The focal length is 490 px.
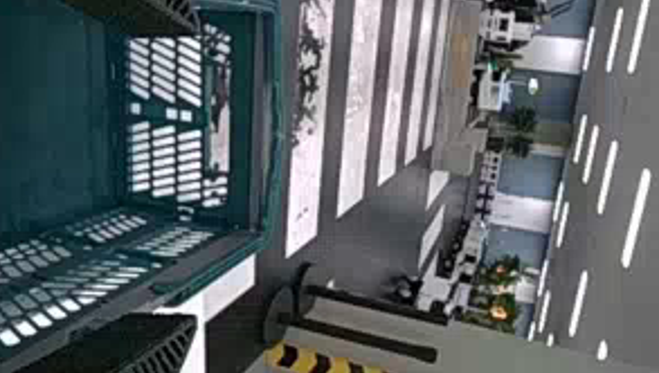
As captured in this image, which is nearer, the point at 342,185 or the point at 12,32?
the point at 12,32

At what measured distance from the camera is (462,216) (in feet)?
41.574

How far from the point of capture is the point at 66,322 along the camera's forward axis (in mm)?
281

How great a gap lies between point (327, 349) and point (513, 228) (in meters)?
13.011

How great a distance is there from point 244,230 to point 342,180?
2916 millimetres

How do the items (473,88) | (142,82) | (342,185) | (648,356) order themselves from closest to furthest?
(142,82)
(342,185)
(648,356)
(473,88)

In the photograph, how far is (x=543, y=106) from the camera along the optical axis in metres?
13.223

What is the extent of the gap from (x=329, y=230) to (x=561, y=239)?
397.40 inches

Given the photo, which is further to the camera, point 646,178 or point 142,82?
point 646,178

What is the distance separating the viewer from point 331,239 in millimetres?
3344

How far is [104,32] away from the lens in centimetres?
42.0

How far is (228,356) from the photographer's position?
7.547 feet

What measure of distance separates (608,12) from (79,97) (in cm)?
1246.4

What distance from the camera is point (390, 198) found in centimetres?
469.9

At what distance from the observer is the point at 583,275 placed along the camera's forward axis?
8111 millimetres

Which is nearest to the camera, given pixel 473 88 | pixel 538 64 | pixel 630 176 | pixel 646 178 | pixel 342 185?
pixel 342 185

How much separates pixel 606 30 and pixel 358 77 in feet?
31.391

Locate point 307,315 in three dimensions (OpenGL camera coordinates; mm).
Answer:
(-133, -825, -3167)

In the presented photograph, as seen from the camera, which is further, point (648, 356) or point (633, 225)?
point (633, 225)

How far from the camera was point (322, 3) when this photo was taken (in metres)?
2.530

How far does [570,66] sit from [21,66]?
14.548 meters

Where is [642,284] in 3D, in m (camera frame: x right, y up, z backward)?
(3.428, -1.079, -5.021)

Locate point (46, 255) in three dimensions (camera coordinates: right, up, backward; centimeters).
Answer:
(-19.6, -4.8, -36.1)
